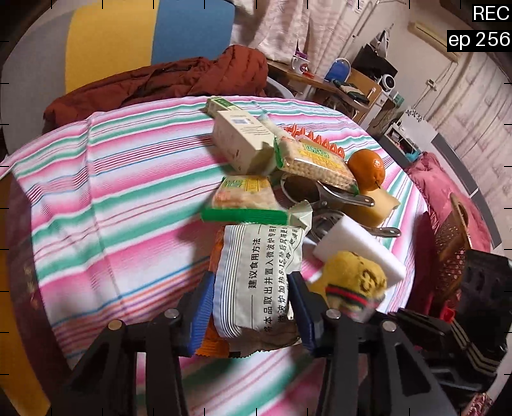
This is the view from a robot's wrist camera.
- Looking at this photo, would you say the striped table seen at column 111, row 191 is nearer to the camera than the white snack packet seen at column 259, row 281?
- no
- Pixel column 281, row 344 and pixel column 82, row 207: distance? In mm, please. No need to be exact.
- 219 mm
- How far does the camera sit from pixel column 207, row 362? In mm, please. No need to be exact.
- 117 mm
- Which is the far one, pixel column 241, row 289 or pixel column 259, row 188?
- pixel column 259, row 188
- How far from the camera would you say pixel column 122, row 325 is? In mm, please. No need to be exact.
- 62 mm
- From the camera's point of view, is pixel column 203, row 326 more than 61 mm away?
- yes
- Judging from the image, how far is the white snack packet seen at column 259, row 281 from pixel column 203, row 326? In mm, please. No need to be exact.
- 39 mm
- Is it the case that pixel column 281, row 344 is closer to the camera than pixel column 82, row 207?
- yes
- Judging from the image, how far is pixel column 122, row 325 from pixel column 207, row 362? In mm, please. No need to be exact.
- 85 mm
